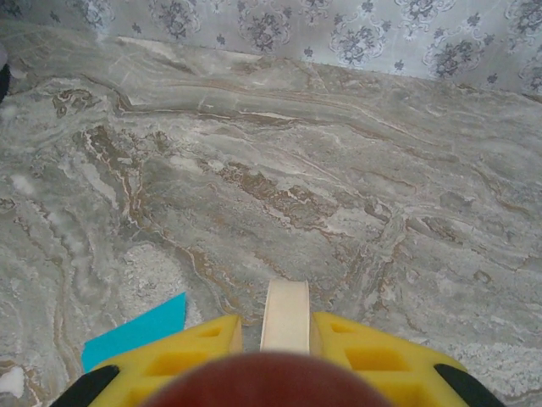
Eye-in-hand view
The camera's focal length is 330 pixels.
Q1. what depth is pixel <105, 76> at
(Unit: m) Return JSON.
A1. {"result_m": 0.407}

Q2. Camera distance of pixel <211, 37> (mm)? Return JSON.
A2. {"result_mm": 432}

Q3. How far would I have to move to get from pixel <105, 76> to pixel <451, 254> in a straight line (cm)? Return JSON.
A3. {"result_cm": 43.5}

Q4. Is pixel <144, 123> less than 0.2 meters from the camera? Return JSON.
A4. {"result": false}

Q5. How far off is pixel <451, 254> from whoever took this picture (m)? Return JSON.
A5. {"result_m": 0.296}

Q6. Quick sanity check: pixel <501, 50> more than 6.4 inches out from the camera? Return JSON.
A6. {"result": true}

